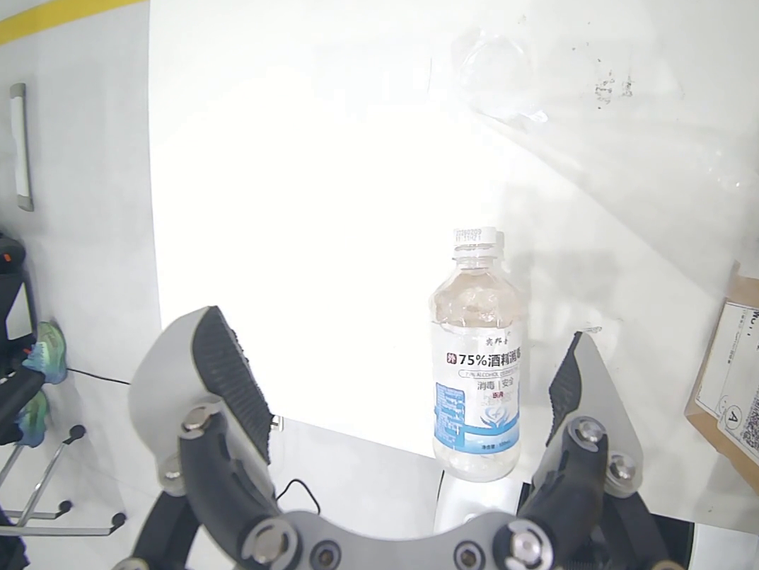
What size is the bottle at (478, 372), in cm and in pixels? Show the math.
True size ≈ 17.5 cm
Edge pixels: (476, 228), (481, 481)
Apparent size = sqrt((481 - 476)^2 + (481 - 228)^2) = 253 px
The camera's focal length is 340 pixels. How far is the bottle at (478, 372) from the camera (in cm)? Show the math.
Distance from the camera = focal length * true size / apparent size = 340 * 17.5 / 253 = 23.5 cm
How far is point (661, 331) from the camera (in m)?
0.241
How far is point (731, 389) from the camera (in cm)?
19.4
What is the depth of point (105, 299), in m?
1.250
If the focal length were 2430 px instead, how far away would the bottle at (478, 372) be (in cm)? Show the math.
Distance from the camera = focal length * true size / apparent size = 2430 * 17.5 / 253 = 168.1 cm
